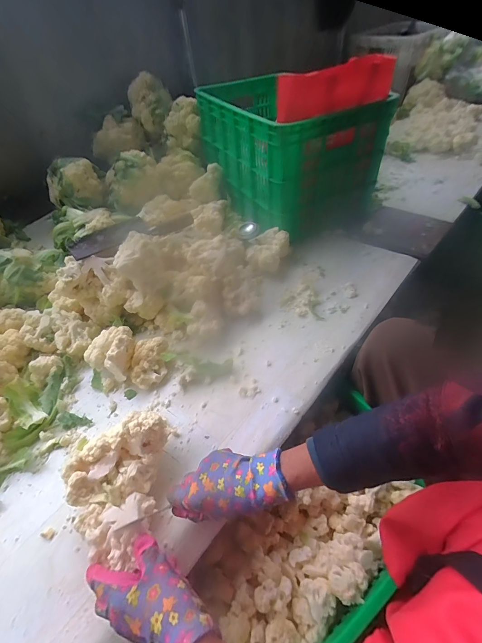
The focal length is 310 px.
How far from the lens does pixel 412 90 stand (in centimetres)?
142.3

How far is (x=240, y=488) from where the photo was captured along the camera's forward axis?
1.253 feet

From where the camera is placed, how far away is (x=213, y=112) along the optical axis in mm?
879

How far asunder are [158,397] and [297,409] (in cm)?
24.9

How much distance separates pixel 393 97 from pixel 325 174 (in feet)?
0.646

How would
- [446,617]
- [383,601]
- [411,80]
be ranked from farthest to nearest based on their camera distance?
[411,80] → [383,601] → [446,617]

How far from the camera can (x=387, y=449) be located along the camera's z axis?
346mm

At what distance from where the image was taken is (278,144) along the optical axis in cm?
68.2

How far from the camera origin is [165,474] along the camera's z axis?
1.547 feet

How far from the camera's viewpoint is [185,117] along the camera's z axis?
98.2cm

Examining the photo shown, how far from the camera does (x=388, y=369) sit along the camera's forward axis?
19.80 inches

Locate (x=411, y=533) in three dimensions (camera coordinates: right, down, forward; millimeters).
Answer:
(229, 285, 419)

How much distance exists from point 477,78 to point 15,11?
1776 millimetres

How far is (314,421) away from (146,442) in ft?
1.106

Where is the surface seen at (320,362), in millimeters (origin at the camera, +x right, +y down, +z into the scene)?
(152, 77, 594)

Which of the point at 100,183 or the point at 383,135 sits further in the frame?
the point at 100,183

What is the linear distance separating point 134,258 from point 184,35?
95.4 centimetres

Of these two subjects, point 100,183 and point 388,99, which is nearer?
point 388,99

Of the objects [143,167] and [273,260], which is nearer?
[273,260]

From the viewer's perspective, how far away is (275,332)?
0.657 metres

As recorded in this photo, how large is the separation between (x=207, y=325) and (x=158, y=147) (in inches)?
30.59

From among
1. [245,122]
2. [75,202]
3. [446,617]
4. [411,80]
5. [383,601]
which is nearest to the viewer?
[446,617]

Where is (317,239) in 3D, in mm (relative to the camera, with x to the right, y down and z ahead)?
(210, -225, 859)
